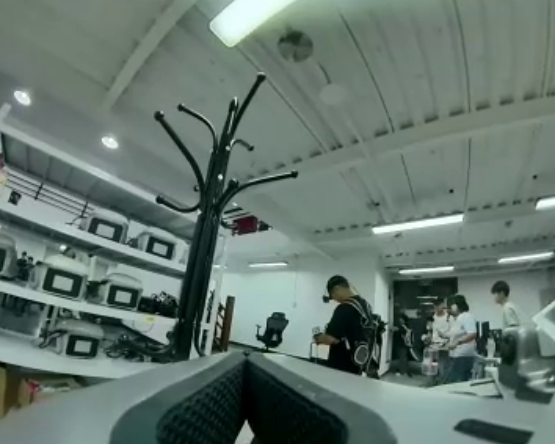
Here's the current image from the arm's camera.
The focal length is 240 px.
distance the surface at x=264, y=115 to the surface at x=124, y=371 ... 2.26m
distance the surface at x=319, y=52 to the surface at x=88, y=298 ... 2.31m
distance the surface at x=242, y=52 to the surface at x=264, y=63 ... 0.17m
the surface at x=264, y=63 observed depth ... 1.57m
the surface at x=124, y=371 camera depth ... 1.10m
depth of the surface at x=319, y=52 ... 1.46m
